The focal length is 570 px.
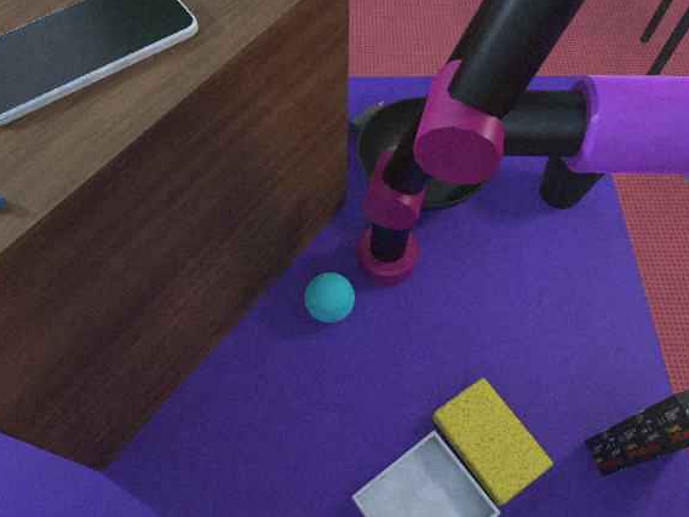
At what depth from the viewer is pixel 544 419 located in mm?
617

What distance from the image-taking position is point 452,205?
681mm

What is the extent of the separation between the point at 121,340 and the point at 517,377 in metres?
0.416

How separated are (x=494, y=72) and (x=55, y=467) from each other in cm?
56.8

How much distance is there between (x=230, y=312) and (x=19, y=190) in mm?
320

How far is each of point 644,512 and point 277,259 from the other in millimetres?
455

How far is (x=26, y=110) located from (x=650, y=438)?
54.0cm

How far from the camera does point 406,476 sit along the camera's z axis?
58.6 centimetres

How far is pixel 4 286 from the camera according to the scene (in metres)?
0.334

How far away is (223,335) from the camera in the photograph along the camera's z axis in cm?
65.3

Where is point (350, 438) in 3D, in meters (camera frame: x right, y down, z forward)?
(0.006, 0.189, 0.606)

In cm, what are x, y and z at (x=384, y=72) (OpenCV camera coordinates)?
(12.9, -60.5, 184.5)

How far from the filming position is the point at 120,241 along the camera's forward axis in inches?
15.80

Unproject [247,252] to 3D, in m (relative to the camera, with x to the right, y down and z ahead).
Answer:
(-0.099, -0.007, 0.583)

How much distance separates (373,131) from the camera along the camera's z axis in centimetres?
74.9

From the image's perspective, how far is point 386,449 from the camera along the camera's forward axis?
601 millimetres

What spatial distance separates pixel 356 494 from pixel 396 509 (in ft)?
0.153

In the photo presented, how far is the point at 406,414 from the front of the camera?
2.028 ft
